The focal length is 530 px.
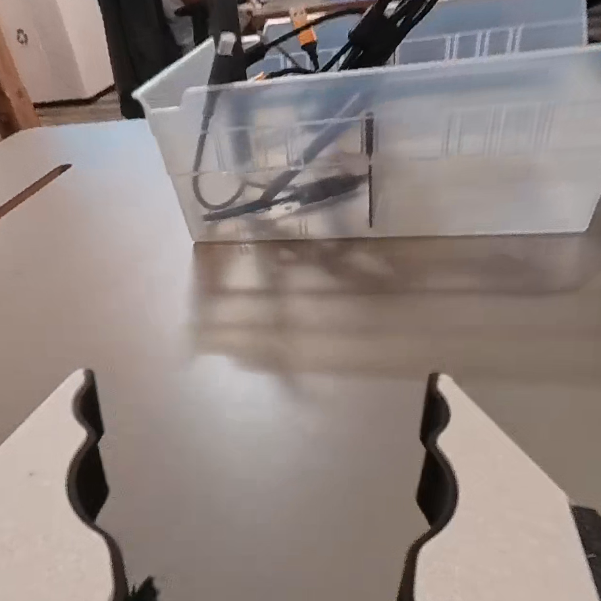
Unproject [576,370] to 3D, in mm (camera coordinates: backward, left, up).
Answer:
(-256, -127, -37)

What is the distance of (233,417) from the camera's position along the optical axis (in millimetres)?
249

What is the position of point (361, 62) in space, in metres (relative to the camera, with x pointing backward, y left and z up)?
(-0.428, -0.039, 0.156)

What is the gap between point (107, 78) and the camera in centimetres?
459.5

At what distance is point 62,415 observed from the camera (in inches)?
4.11

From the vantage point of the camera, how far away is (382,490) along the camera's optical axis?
204 mm

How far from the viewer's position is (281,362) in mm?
283

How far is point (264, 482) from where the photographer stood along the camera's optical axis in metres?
0.213

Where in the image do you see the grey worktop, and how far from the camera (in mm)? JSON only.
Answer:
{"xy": [280, 339], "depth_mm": 301}

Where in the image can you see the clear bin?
[417, 147]

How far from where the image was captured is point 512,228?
37.0 centimetres

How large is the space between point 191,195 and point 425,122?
15.8cm

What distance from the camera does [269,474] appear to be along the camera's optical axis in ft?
0.708
